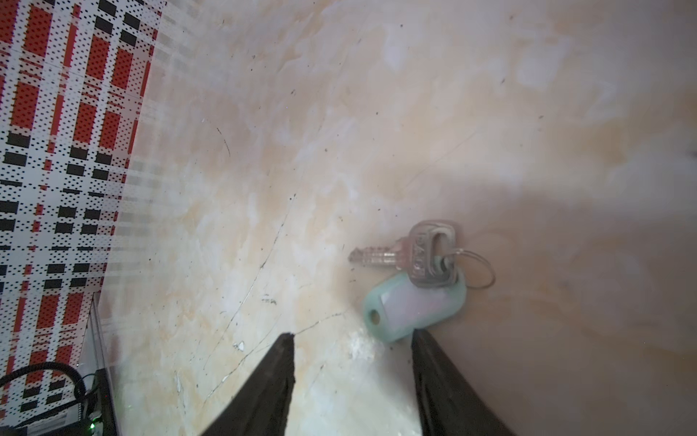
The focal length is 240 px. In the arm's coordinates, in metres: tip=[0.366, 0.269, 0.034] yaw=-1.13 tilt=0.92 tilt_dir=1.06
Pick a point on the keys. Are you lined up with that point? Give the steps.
Keys: pixel (418, 275)
Going straight down, the gripper lands at: (377, 341)
Gap right in the image ~ 0.022 m
Gap up in the image ~ 0.026 m
Image right, in the arm's axes = (cos(yaw), sin(yaw)) = (cos(-1.13), sin(-1.13)) = (0.427, -0.904)
Image up, in the arm's axes = (-sin(yaw), cos(yaw)) = (0.904, 0.427)
Move = gap right * image right + gap up * image up = 0.022 * (0.427, -0.904) + 0.026 * (0.904, 0.427) = (0.033, -0.009) m
New position = tip + move = (0.366, 0.269) + (0.033, -0.009) = (0.399, 0.260) m
Distance to move = sqrt(0.033**2 + (-0.009)**2) = 0.034 m
Lined up (within 0.02 m)? 0.034 >= 0.02, so no
